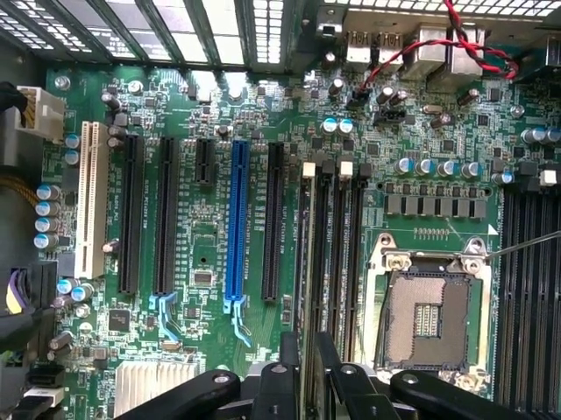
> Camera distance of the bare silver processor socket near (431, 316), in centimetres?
20.7 centimetres
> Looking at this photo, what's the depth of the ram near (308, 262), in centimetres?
20.3 centimetres
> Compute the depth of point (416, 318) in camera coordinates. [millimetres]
206 millimetres
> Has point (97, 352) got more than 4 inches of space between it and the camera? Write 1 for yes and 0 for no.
1
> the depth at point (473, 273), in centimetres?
20.5 centimetres
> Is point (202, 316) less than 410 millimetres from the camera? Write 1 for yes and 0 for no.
1
